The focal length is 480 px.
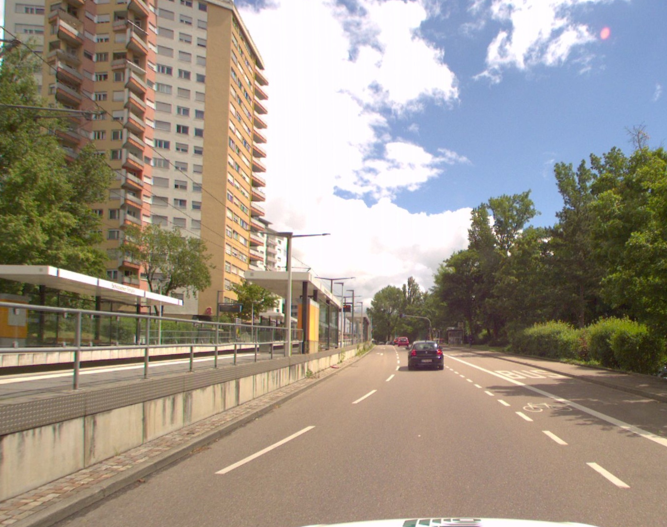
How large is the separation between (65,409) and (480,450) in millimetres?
4792

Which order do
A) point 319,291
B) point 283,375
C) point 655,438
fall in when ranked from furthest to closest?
point 319,291, point 283,375, point 655,438

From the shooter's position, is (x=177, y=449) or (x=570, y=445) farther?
(x=177, y=449)

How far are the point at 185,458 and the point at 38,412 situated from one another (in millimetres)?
1891

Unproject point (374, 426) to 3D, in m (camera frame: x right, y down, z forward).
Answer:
(0.73, 2.82, 8.19)

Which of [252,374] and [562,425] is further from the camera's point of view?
[252,374]

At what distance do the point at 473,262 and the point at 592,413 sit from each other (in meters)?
60.3

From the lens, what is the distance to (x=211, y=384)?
9.28 m

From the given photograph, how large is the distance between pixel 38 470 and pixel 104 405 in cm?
111

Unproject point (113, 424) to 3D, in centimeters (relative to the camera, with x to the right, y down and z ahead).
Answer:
(-263, 198, 639)

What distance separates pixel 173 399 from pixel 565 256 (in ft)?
135

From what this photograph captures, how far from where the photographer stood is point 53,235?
115ft

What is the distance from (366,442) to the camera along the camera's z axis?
6.90 meters

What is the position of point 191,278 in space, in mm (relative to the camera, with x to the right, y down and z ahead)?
(-16817, 2239, 65349)

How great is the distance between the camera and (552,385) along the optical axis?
45.0 feet

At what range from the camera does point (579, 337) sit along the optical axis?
78.5ft

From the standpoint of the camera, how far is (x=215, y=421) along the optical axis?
28.2ft

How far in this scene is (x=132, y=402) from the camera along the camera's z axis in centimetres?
677

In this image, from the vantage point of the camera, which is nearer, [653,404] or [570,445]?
[570,445]

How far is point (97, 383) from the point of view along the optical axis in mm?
7067

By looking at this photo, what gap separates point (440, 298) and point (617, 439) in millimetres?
64059

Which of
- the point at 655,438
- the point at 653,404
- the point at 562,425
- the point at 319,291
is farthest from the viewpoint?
the point at 319,291

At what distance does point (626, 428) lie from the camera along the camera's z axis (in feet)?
22.2
